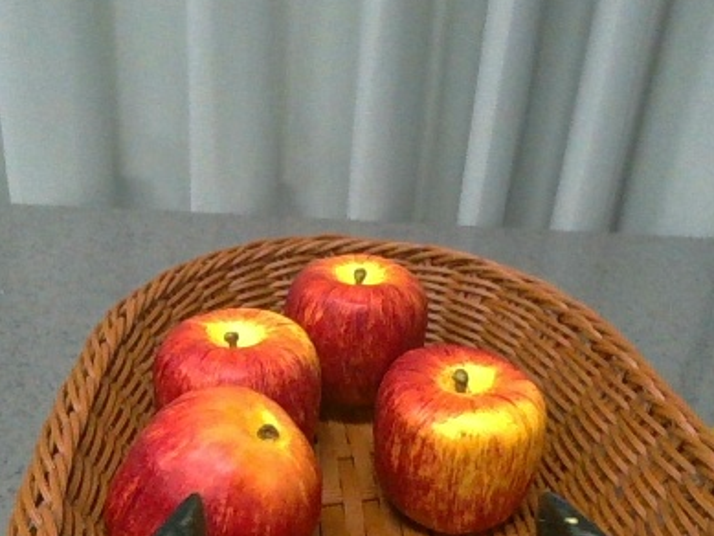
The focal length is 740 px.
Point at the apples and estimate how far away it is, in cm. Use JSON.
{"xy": [457, 435], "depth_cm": 27.0}
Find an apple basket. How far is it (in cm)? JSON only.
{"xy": [659, 448], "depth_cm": 28.1}
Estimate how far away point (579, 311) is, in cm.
36.1
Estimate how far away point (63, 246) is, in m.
0.579
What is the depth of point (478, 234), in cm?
64.4
